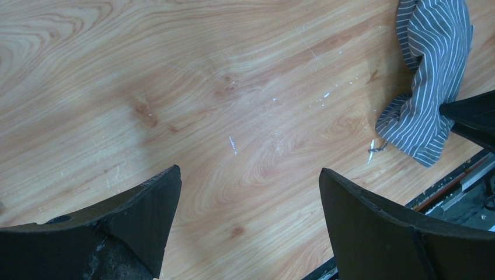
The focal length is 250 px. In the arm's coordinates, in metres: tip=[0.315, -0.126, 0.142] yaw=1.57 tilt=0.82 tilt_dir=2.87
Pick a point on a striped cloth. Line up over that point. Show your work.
Striped cloth: at (435, 29)
Spot straight below the gripper: (215, 144)
Error right in the image ~ 0.242 m
Error up in the image ~ 0.134 m
Image right, in the arm's axes = (cos(yaw), sin(yaw)) = (cos(1.57), sin(1.57)) = (0.001, 1.000)
Image up, in the arm's axes = (-sin(yaw), cos(yaw)) = (-1.000, 0.001)
Move = error right * image right + error up * image up = 0.242 * (0.001, 1.000) + 0.134 * (-1.000, 0.001) = (-0.134, 0.242) m
Target = tip + move = (0.315, -0.126) + (-0.134, 0.242) = (0.181, 0.116) m
Length of the move = sqrt((-0.134)**2 + 0.242**2) = 0.277 m
Lined up to begin with (within 0.02 m)? 0.277 >= 0.02, so no
